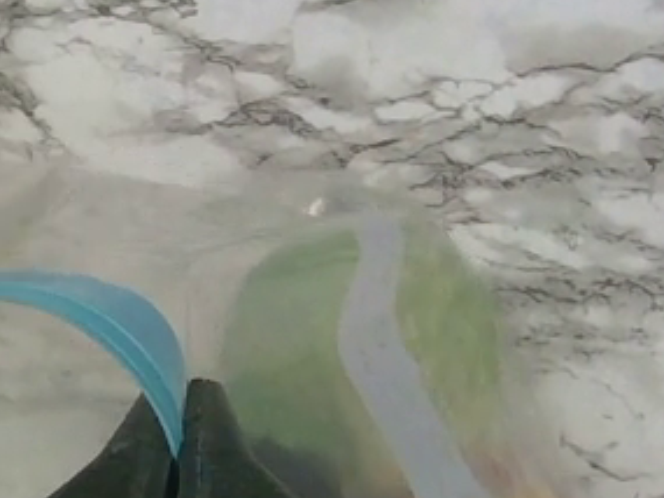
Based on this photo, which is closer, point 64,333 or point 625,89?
point 625,89

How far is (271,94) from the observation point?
16.08 inches

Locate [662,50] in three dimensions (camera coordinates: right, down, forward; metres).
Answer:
(0.130, -0.079, 0.381)

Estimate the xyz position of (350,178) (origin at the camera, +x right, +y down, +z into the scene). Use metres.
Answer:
(0.007, -0.030, 0.395)

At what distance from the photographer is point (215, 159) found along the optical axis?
1.337 ft

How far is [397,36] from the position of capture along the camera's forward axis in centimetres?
40.2

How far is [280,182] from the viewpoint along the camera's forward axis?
400mm

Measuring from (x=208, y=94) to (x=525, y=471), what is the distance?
0.210 metres

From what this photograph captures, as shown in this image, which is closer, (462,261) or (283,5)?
(462,261)

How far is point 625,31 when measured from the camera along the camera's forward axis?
0.384m

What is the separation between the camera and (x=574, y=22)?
0.389 m

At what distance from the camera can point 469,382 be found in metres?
0.351

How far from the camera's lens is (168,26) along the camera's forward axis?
0.424m

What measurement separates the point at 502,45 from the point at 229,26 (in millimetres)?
121

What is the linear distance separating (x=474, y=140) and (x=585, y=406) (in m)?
0.115

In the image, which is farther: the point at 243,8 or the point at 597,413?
the point at 243,8

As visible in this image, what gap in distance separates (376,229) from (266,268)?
4.8 centimetres

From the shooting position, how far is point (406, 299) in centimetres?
35.6

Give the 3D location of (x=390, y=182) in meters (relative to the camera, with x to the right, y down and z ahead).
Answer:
(0.023, -0.028, 0.391)

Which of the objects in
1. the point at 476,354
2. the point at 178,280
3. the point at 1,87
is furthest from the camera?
the point at 1,87

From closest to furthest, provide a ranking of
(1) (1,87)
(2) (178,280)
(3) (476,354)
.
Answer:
(3) (476,354)
(2) (178,280)
(1) (1,87)

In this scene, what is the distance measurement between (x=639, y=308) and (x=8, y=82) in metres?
0.303

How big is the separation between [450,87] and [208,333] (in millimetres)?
145
